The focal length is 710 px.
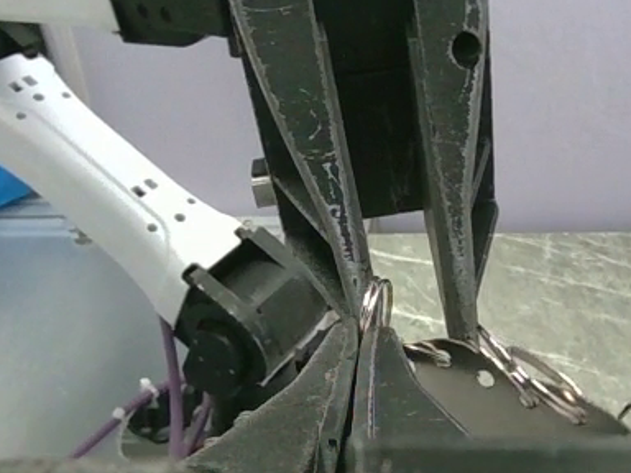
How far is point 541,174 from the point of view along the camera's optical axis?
0.687m

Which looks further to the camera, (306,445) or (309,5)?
(309,5)

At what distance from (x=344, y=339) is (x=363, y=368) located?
0.020 meters

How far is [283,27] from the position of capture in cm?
18.1

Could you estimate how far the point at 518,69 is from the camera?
0.637 meters

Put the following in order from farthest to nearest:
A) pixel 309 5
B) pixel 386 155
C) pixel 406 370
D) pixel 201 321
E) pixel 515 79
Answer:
pixel 515 79, pixel 201 321, pixel 386 155, pixel 309 5, pixel 406 370

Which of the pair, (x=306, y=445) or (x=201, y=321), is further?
(x=201, y=321)

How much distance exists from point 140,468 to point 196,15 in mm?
286

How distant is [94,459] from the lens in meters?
0.519

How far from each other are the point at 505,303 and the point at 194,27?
1.321 feet

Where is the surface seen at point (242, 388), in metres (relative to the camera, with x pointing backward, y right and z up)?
(-0.442, -0.044, -0.093)

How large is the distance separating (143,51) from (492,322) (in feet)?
1.372

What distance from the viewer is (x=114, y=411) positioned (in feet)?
1.798

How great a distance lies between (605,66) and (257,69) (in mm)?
529

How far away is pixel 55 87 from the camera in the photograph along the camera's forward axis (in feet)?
1.566

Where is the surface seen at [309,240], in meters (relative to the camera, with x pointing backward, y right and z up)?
(-0.212, -0.001, -0.001)

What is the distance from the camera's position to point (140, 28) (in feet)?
1.073

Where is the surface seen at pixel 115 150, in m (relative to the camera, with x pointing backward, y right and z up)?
(-0.467, -0.124, 0.054)

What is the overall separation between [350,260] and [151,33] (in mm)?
193

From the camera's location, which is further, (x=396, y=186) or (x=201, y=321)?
(x=201, y=321)

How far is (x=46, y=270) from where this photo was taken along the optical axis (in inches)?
29.22

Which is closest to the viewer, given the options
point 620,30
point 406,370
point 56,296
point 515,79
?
point 406,370

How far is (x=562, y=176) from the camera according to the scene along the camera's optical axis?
68.5 centimetres
